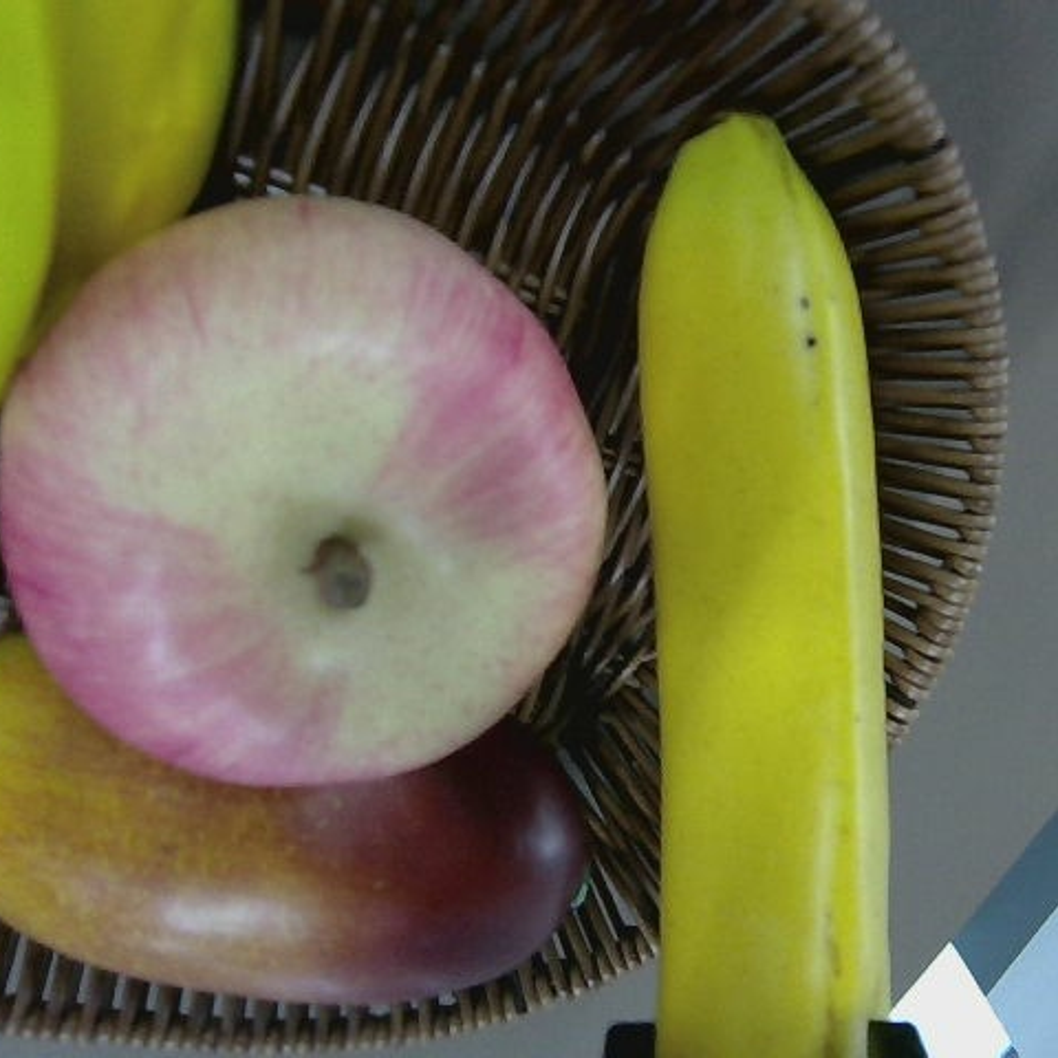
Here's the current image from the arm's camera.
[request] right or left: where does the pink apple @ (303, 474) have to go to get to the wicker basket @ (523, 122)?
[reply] right
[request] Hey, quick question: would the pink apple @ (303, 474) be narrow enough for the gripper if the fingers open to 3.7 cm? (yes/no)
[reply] No.
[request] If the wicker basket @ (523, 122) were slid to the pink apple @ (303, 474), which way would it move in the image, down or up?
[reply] down
